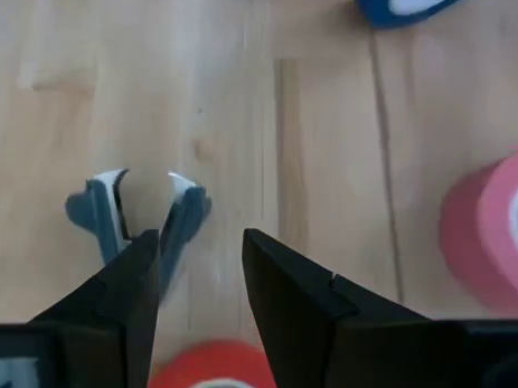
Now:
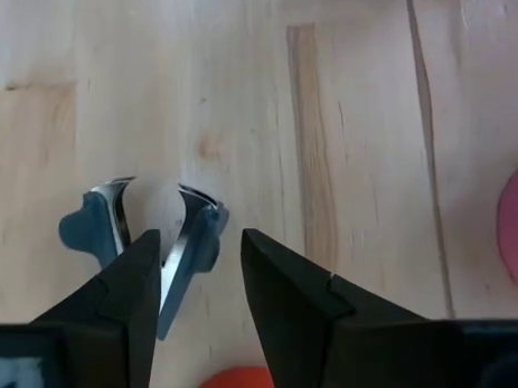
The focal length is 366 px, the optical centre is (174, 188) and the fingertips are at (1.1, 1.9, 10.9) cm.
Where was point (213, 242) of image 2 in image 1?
[200, 218]
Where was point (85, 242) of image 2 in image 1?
[85, 220]
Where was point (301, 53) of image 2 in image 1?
[285, 81]
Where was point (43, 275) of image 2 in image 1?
[44, 246]
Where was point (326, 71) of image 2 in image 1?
[304, 97]
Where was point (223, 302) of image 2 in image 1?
[203, 275]
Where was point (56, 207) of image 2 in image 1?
[63, 187]
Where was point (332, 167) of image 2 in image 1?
[306, 174]
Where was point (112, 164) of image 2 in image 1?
[116, 156]
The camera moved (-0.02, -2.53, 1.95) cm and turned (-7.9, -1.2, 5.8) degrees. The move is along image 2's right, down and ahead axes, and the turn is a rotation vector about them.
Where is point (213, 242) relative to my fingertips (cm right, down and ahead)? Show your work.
In image 1: (200, 218)
Lens distortion: small
With the camera's turn undone = (200, 218) rotated by (7.9, 1.2, -5.8) degrees = (208, 164)
Shift in y = 164 - 242 = -78 px
Pixels from centre = 164 - 188 = -24 px
Depth = (focal length * move down - pixels from centre * move ahead) / shift = (366 * (-2.53) - (-24) * 1.95) / (-78) = (-925.98 - (-46.8)) / (-78) = -879.18 / (-78) = 11.3 cm
Right of the camera = (x - centre x) * depth / focal length = (213 - 174) * 11.3 / 366 = 1.2 cm
Down from the camera = (y - centre y) * depth / focal length = (242 - 188) * 11.3 / 366 = 1.7 cm
From the fingertips = (right, down, depth) - fingertips = (1.2, 1.7, 11.3) - (1.1, 1.9, 10.9) = (0.1, -0.2, 0.4) cm
Between the fingers? yes
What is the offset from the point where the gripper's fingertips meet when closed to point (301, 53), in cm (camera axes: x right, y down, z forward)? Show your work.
In image 1: (285, 81)
Lens distortion: small
With the camera's turn undone = (285, 81) rotated by (7.9, 1.2, -5.8) degrees = (285, 11)
Shift in y = 11 - 53 = -42 px
Pixels from centre = 11 - 188 = -177 px
Depth = (focal length * move down - pixels from centre * move ahead) / shift = (366 * (-2.53) - (-177) * 1.95) / (-42) = (-925.98 - (-345.15)) / (-42) = -580.83 / (-42) = 13.8 cm
Right of the camera = (x - centre x) * depth / focal length = (301 - 174) * 13.8 / 366 = 4.8 cm
Down from the camera = (y - centre y) * depth / focal length = (53 - 188) * 13.8 / 366 = -5.1 cm
From the fingertips = (right, down, depth) - fingertips = (4.8, -5.1, 13.8) - (1.1, 1.9, 10.9) = (3.7, -7.0, 2.9) cm
Between the fingers? no
